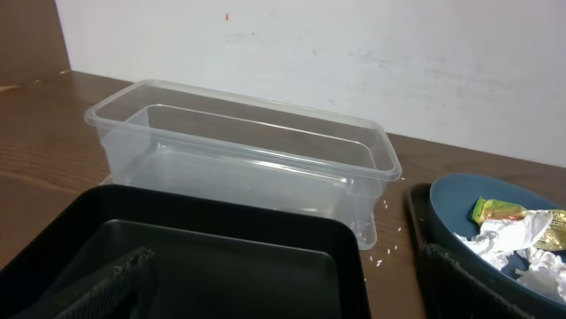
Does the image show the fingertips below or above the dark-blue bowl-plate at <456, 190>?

below

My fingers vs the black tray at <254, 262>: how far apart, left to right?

left: 3.0 centimetres

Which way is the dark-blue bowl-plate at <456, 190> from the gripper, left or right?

right

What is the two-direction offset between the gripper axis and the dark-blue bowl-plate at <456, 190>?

right: 24.1 centimetres, down: 14.2 centimetres

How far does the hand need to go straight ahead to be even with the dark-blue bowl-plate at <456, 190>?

around 27.1 centimetres

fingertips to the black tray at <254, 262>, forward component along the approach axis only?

around 14.0 centimetres

